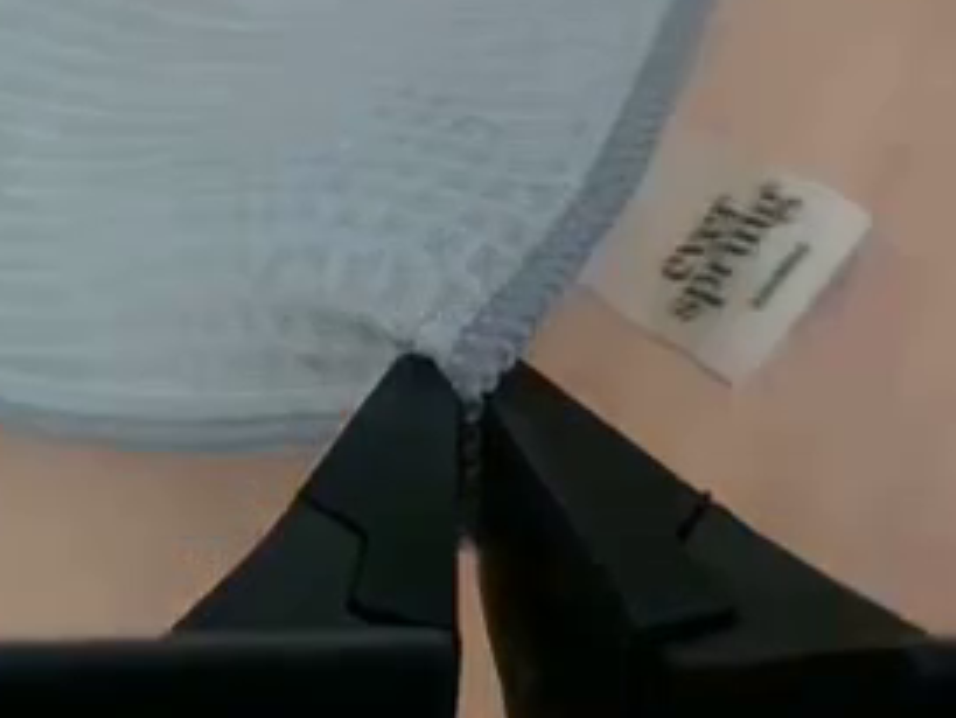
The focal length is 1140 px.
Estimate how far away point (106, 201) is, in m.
0.227
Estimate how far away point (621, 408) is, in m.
0.230
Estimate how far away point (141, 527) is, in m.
0.227
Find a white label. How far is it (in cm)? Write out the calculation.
Position in the image: (754, 257)
Opposite edges: (668, 343), (779, 173)
Size in pixels = √((779 − 668)² + (343 − 173)²) = 203 px
True size ≈ 4.4 cm
Distance from the camera = focal length × true size / size in pixels = 1140 × 4.4 / 203 = 24.7 cm
